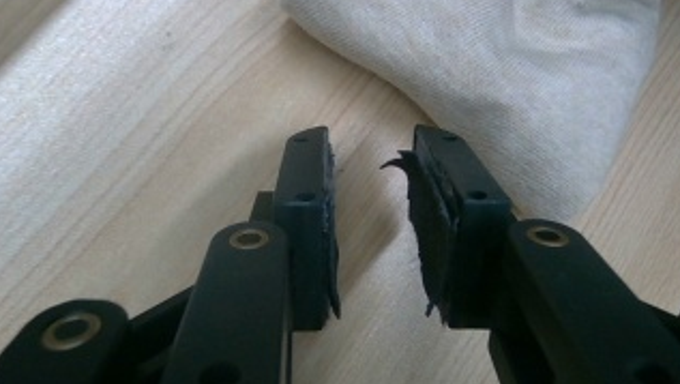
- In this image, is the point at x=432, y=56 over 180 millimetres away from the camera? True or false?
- false
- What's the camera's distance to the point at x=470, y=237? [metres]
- roughly 0.076 metres
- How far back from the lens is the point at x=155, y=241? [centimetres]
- roughly 10.4 centimetres
